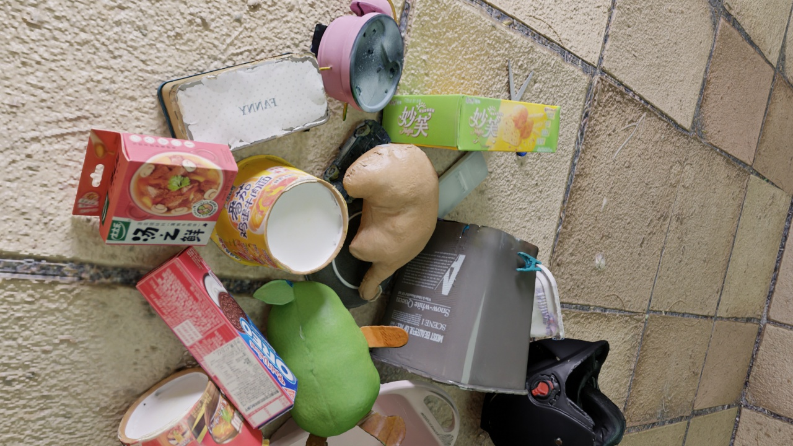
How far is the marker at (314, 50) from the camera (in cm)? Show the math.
Edges: (324, 24), (317, 125)
True span across the line of sight ≈ 12.4 cm
Span in the image = √((324 − 317)² + (125 − 24)²) = 101 px
Focal length ≈ 570 px
Depth = focal length × true span ÷ span in the image = 570 × 12.4 ÷ 101 = 70.0 cm
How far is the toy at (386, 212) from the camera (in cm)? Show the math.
Edges: (363, 153), (378, 295)
True span across the line of sight ≈ 19.0 cm
Span in the image = √((378 − 363)² + (295 − 153)²) = 143 px
Depth = focal length × true span ÷ span in the image = 570 × 19.0 ÷ 143 = 75.7 cm
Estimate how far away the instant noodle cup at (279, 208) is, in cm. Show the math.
Edges: (227, 198), (344, 241)
True span across the line of sight ≈ 14.4 cm
Span in the image = √((344 − 227)² + (241 − 198)²) = 125 px
Depth = focal length × true span ÷ span in the image = 570 × 14.4 ÷ 125 = 65.7 cm
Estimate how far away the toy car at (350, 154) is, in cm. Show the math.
Edges: (379, 123), (337, 189)
True span across the line of sight ≈ 10.4 cm
Span in the image = √((379 − 337)² + (189 − 123)²) = 78 px
Depth = focal length × true span ÷ span in the image = 570 × 10.4 ÷ 78 = 76.0 cm
